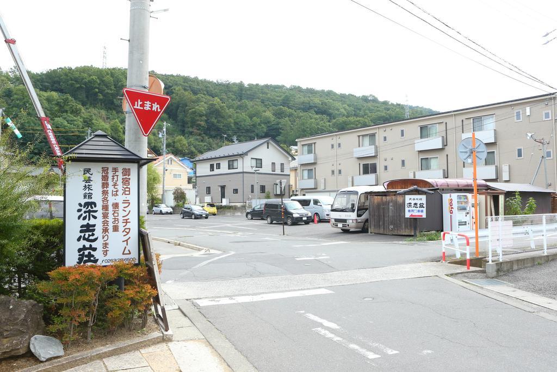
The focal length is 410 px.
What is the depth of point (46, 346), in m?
4.410
